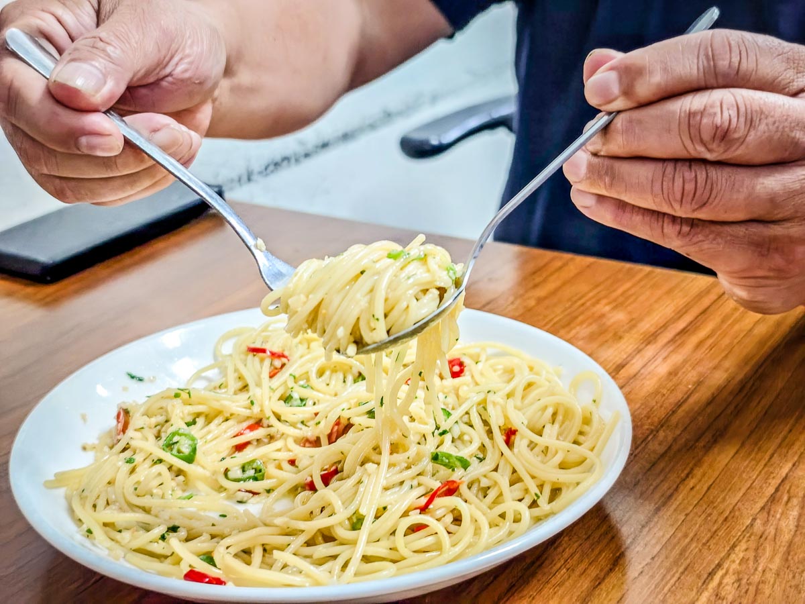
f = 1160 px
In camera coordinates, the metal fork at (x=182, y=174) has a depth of 42.3 cm.
